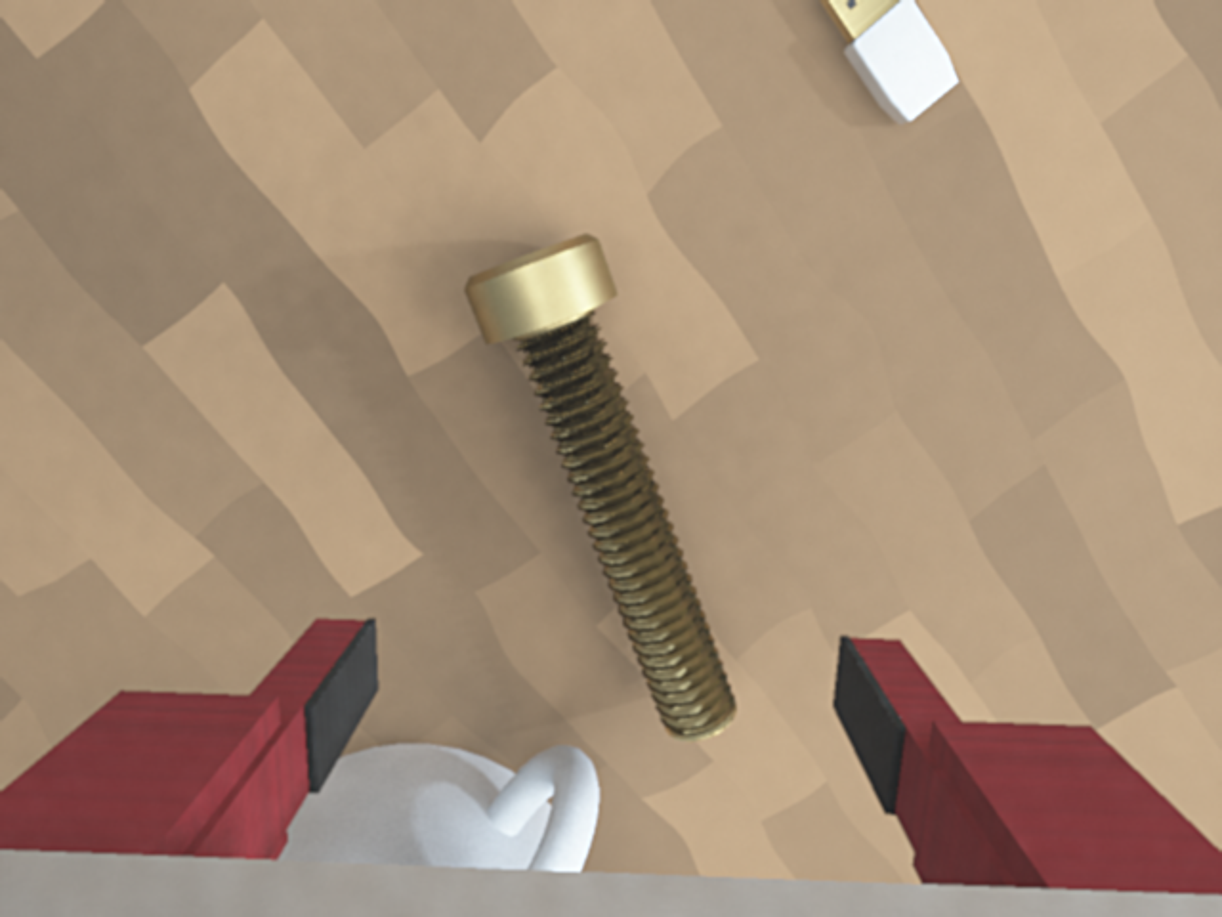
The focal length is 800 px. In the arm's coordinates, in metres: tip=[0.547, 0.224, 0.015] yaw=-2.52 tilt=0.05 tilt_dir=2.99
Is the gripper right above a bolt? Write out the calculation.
Bolt: at (610, 472)
Going straight down, the gripper lands at: (601, 509)
Gap right in the image ≈ 0.002 m
Gap up in the image ≈ 0.010 m
Image right, in the arm's axes = (cos(yaw), sin(yaw)) = (cos(-2.52), sin(-2.52)) = (-0.813, -0.582)
Image up, in the arm's axes = (-sin(yaw), cos(yaw)) = (0.582, -0.813)
Move = gap right × image right + gap up × image up = 0.002 × (-0.813, -0.582) + 0.010 × (0.582, -0.813) = (0.004, -0.009) m
Goal = tip + move = (0.547, 0.224) + (0.004, -0.009) = (0.551, 0.215) m
Distance to move = √(0.004² + (-0.009)²) = 0.010 m
Lined up (within 0.02 m)? 0.010 < 0.02, so yes
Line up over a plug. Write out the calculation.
Plug: at (894, 54)
Going straight down, the gripper lands at: (601, 509)
Gap right in the image ≈ 0.059 m
Gap up in the image ≈ 0.100 m
Image right, in the arm's axes = (cos(yaw), sin(yaw)) = (cos(-2.52), sin(-2.52)) = (-0.813, -0.582)
Image up, in the arm's axes = (-sin(yaw), cos(yaw)) = (0.582, -0.813)
Move = gap right × image right + gap up × image up = 0.059 × (-0.813, -0.582) + 0.100 × (0.582, -0.813) = (0.010, -0.116) m
Goal = tip + move = (0.547, 0.224) + (0.010, -0.116) = (0.557, 0.108) m
Distance to move = √(0.010² + (-0.116)²) = 0.116 m
Lined up before moving (within 0.02 m)? 0.116 ≥ 0.02, so no
